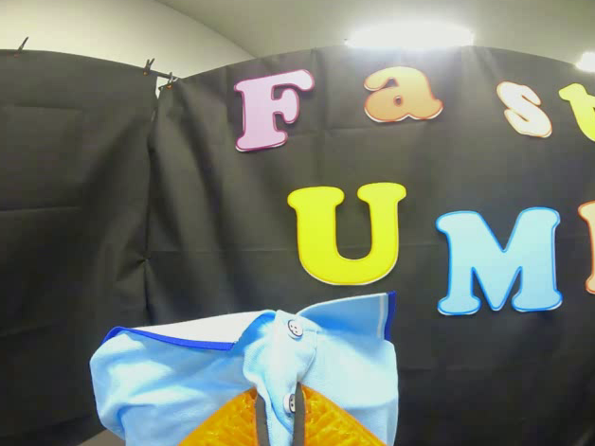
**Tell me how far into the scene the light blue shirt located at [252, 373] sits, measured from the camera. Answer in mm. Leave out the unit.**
122

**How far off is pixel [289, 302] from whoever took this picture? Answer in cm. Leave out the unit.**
81.0

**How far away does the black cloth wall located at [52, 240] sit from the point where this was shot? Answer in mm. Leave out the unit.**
614

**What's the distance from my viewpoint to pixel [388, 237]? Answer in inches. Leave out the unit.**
30.5

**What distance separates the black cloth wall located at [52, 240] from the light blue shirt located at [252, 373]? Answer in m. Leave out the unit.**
0.799

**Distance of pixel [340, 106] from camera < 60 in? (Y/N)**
Y

